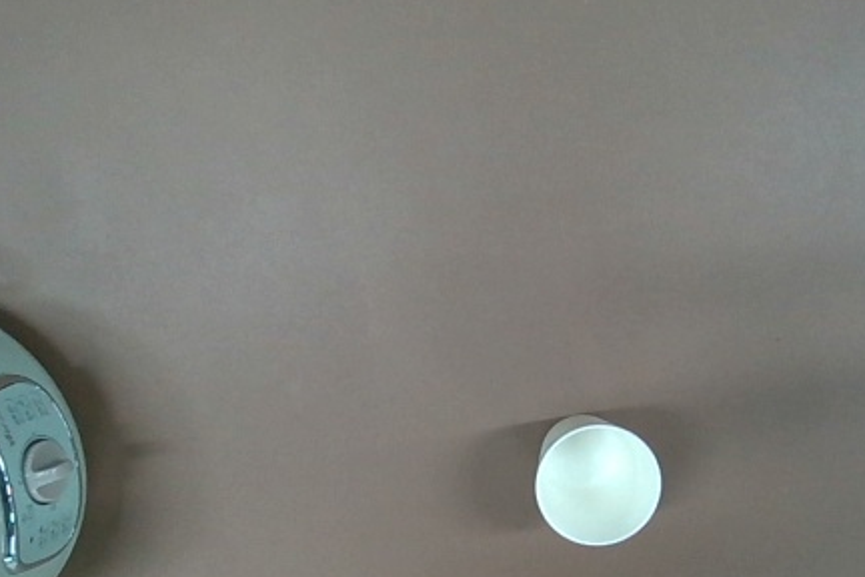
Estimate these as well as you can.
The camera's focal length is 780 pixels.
Edge to edge, how wide is the cup seen at (597,469)?
1. 3.0 inches 2. 4.9 inches
1
